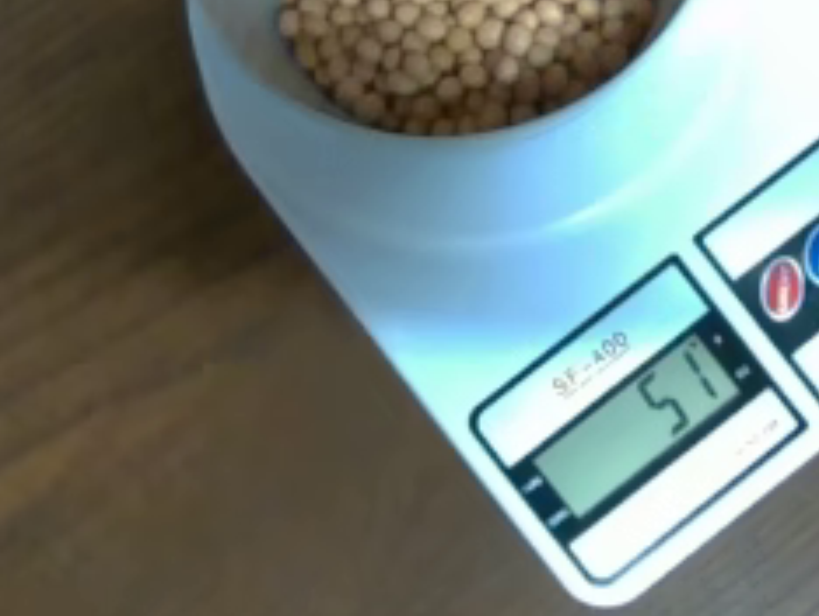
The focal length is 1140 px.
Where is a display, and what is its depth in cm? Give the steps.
Position in the image: (652, 414)
Edge pixels: (559, 489), (717, 362)
Size in the image = √((717 − 559)² + (489 − 362)²) = 203 px
Actual size ≈ 5.1 cm
Depth = focal length × actual size / size in the image = 1140 × 5.1 / 203 = 28.6 cm
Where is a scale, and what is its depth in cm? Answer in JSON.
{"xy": [652, 274], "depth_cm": 28.7}
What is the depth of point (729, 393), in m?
0.286
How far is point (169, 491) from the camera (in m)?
0.305
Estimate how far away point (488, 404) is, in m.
0.283
